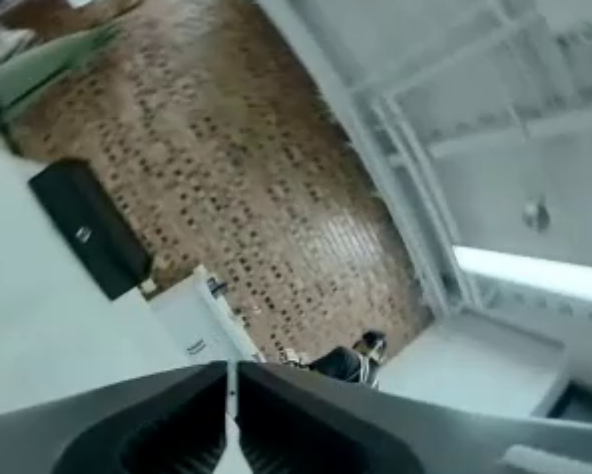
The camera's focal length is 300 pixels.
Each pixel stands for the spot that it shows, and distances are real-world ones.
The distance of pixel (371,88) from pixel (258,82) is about 0.9 metres.
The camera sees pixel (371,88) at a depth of 2.3 metres.
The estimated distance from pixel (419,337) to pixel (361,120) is 2.1 metres.
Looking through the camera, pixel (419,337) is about 2.9 metres away.
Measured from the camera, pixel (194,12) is 1.9 metres away.
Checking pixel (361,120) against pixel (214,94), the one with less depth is pixel (214,94).
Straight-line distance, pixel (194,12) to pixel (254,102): 0.9 metres.
